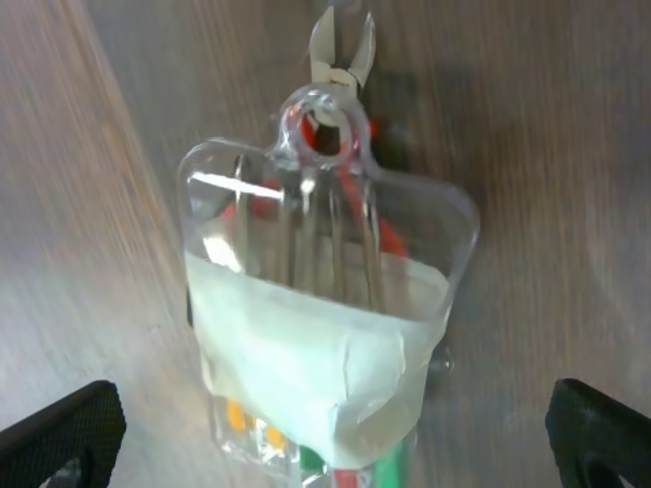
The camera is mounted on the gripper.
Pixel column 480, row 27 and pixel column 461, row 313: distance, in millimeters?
88
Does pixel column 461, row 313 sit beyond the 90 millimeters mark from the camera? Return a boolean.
true
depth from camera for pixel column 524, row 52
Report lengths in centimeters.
12.0
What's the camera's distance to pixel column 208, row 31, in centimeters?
13.4
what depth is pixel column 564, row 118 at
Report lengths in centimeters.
12.3
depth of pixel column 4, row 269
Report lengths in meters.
0.181
